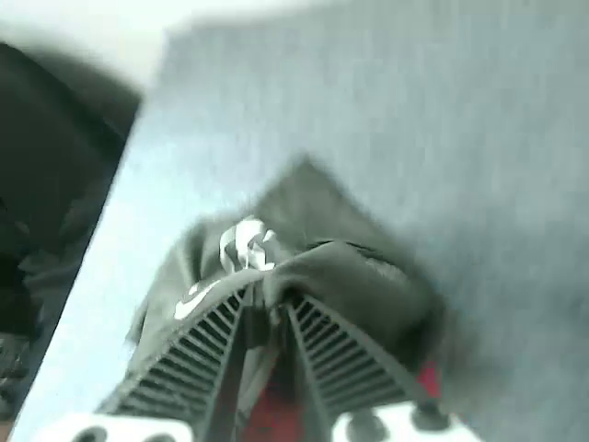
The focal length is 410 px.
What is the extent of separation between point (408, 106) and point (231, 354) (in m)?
0.317

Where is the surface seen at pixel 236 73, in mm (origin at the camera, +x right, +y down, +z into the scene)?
(-65, -171, 481)

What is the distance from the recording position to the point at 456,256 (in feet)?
0.982

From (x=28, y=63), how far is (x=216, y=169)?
37.3cm

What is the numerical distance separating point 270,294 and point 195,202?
319 mm

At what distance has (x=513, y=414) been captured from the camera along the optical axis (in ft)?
0.823

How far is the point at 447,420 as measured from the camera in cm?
7.5

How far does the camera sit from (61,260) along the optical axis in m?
0.864

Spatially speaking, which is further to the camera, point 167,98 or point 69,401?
point 167,98

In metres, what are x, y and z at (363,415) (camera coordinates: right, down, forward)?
(0.013, 0.036, 0.077)

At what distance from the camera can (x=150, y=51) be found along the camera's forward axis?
0.624 metres

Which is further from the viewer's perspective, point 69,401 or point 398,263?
point 69,401

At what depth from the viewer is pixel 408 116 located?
360 millimetres

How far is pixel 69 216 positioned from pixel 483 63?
0.719 m

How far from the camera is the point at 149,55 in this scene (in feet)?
2.073

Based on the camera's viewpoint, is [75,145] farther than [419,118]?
Yes

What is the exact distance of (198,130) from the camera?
1.551ft
